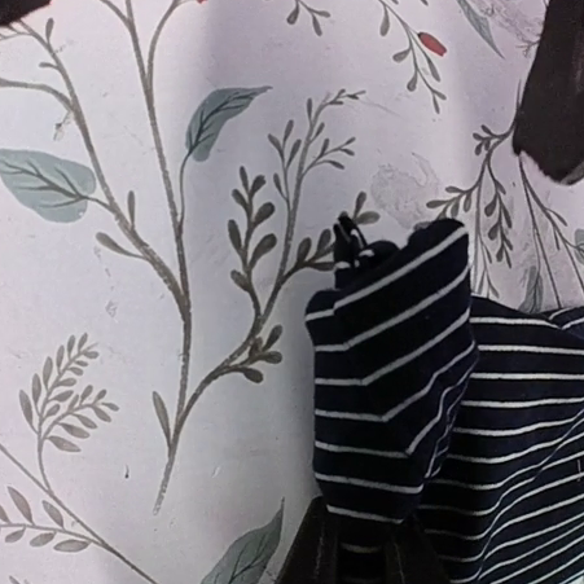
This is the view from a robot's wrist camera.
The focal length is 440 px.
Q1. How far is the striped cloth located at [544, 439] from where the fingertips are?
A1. It measures 4.9 centimeters.

